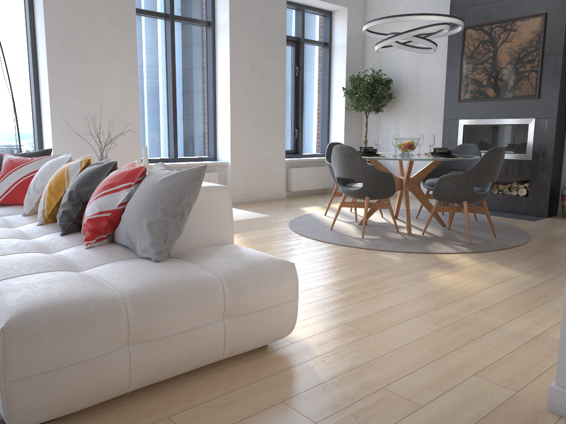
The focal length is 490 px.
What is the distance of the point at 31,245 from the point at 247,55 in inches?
193

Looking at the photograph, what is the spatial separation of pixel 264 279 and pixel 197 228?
0.53 metres

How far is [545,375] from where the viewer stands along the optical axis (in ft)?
6.74

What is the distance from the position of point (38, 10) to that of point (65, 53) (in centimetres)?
50

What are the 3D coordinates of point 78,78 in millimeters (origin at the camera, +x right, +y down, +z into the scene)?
(-2218, -1456, 5324)

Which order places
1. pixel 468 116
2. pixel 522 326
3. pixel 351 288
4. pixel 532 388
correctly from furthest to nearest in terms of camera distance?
pixel 468 116 > pixel 351 288 > pixel 522 326 > pixel 532 388

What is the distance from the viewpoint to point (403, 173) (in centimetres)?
540

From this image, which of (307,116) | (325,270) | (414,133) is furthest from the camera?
(307,116)

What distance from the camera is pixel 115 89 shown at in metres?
5.60

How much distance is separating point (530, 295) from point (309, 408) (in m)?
1.96

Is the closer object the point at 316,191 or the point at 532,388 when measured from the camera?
the point at 532,388

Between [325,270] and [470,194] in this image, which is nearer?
[325,270]

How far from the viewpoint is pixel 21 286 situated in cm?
179

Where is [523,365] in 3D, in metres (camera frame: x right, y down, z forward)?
(1.05, 0.67, 2.14)

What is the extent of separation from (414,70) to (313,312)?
5.85 metres

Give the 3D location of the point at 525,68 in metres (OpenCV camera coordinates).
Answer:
(2.97, -1.76, 6.01)

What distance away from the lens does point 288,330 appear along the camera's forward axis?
2290 millimetres

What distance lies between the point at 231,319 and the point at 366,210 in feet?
9.58

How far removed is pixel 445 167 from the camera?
5.94 m

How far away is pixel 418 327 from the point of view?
2.56 metres

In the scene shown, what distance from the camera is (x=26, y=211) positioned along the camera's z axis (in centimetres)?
326

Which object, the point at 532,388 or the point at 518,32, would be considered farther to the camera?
the point at 518,32

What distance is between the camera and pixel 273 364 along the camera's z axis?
2.13m
